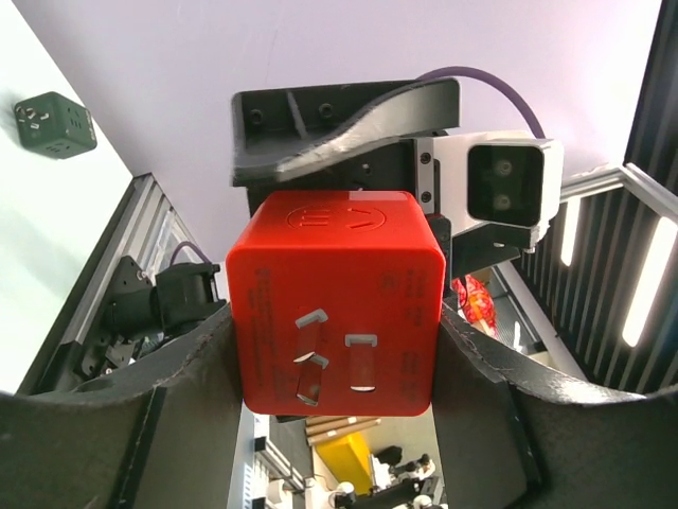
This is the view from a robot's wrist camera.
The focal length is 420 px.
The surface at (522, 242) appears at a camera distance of 22.9 centimeters.
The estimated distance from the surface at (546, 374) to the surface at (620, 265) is 330.9 centimeters.
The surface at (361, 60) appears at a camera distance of 68.2 centimeters.
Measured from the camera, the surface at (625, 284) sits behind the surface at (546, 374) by 275.5 centimeters.
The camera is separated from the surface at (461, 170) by 22.1 centimeters.
